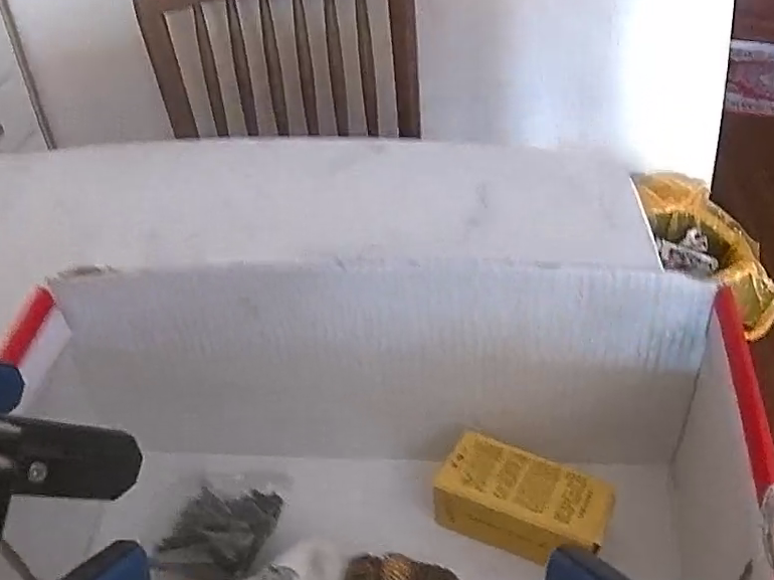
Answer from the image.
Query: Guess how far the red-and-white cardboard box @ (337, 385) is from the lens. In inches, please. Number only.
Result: 12.8
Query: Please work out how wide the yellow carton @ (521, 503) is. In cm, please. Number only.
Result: 4.1
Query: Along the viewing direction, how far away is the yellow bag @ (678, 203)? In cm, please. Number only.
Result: 123.0
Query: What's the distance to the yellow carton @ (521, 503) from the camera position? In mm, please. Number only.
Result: 287
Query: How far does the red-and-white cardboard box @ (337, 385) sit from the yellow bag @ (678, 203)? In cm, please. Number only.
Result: 112.7
